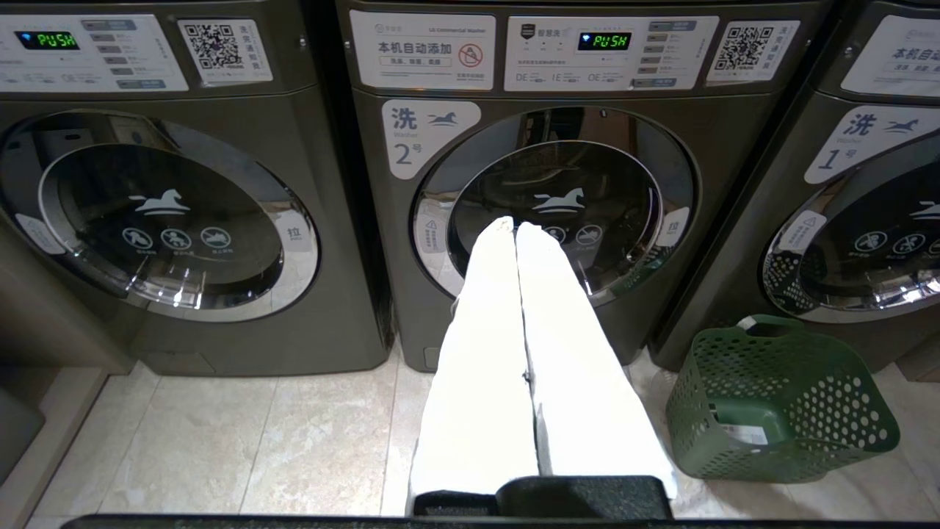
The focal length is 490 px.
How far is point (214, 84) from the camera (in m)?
0.70
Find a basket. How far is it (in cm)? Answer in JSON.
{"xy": [778, 400], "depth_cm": 129.0}
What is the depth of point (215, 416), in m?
1.31
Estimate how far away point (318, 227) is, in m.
0.95
